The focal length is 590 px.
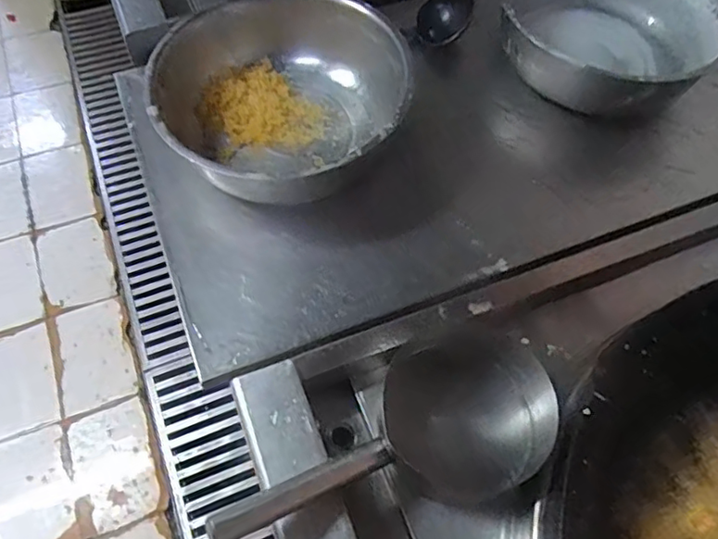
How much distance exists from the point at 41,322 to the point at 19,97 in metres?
0.811

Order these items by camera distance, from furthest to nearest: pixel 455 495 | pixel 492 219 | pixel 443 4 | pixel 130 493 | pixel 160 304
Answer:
pixel 160 304 → pixel 130 493 → pixel 443 4 → pixel 492 219 → pixel 455 495

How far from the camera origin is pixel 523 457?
72.7 centimetres

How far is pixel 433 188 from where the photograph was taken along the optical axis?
88.5 cm

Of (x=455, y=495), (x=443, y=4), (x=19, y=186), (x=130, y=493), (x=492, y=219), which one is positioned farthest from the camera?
(x=19, y=186)

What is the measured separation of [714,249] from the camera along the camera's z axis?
0.898 m

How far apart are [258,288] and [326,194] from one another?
176 millimetres

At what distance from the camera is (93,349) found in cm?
159.7

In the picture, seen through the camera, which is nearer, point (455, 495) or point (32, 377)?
point (455, 495)

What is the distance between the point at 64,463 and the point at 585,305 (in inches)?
50.87

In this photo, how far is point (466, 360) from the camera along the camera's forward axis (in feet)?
2.614

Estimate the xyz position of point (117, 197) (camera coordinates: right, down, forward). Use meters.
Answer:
(-0.749, -0.223, 1.819)

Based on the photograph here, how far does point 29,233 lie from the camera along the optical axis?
1717 mm

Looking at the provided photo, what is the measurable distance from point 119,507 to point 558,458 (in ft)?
3.819

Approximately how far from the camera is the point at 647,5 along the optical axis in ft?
3.638

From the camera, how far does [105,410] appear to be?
1530mm

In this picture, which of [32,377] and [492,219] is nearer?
[492,219]

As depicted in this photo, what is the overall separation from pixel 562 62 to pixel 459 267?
14.70 inches

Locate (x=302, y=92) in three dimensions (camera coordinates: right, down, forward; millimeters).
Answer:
(-98, -309, 1019)

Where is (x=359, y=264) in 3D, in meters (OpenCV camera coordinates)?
(0.000, -0.008, 0.865)

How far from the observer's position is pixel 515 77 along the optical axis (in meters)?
1.047

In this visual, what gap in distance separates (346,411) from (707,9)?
0.966 m

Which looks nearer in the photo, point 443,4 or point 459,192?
point 459,192
